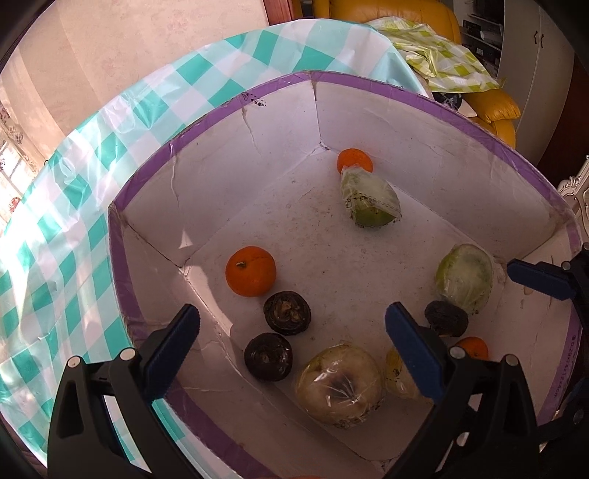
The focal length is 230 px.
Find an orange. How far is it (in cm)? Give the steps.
Pixel: (250, 272)
Opposite edges: (225, 271), (276, 271)
Size in the image = 276 - 225 = 51 px
Real size ≈ 4.3 cm
Distance from the camera = focal length × real size / size in the image = 230 × 4.3 / 51 = 19.4 cm
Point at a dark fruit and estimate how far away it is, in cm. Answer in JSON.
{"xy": [268, 353], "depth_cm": 15.6}
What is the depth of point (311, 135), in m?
0.26
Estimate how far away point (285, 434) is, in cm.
10.4
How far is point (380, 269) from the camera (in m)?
0.20
